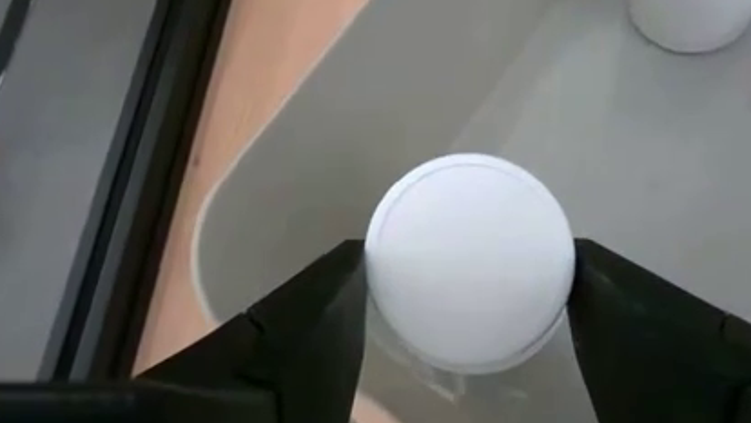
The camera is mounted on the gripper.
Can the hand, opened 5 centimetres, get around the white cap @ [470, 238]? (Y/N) Y
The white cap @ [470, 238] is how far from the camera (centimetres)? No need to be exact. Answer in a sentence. From where the picture was taken, the white cap @ [470, 238] is about 9 centimetres away.
